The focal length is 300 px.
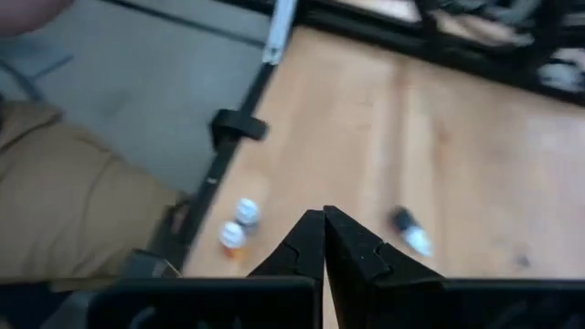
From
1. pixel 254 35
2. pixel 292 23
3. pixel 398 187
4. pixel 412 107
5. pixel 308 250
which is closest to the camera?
pixel 308 250

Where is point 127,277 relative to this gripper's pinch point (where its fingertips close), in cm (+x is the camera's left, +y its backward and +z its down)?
(11.7, -8.1, 5.4)

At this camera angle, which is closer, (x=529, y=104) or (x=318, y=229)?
(x=318, y=229)

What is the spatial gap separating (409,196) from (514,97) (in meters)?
0.283

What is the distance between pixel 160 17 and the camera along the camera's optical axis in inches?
61.91

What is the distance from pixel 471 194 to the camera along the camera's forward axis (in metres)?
0.337

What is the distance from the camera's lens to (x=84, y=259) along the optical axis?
0.494 metres

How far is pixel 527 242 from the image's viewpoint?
314 millimetres

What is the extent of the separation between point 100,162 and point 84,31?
1.269 metres

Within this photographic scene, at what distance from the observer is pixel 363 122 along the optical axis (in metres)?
0.371

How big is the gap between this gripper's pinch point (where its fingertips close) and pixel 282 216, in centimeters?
18.1

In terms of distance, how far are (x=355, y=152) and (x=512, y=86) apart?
316mm

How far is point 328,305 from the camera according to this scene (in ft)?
0.815

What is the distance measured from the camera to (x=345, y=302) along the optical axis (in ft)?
0.254

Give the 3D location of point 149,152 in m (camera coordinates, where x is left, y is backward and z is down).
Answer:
(0.545, -1.123, -0.045)

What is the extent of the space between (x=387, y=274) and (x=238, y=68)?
4.915 feet

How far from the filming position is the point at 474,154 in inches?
14.65

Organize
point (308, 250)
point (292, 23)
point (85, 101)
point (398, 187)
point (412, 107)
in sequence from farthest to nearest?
point (85, 101) → point (292, 23) → point (412, 107) → point (398, 187) → point (308, 250)

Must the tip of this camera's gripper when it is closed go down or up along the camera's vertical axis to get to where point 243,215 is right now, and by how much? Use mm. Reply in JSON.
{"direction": "down", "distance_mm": 24}

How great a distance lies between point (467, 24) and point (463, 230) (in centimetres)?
37.8

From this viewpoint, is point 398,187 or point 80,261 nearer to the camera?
point 398,187

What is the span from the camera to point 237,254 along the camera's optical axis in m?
0.259

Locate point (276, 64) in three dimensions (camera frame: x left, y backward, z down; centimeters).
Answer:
(2.4, -40.4, -13.5)

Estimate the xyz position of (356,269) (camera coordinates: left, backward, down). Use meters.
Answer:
(-0.014, -0.067, 0.024)

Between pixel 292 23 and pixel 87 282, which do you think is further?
pixel 87 282

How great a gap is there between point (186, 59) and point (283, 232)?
1.375 meters

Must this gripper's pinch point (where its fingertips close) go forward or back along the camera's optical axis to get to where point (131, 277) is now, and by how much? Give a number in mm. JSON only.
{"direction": "forward", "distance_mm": 81}
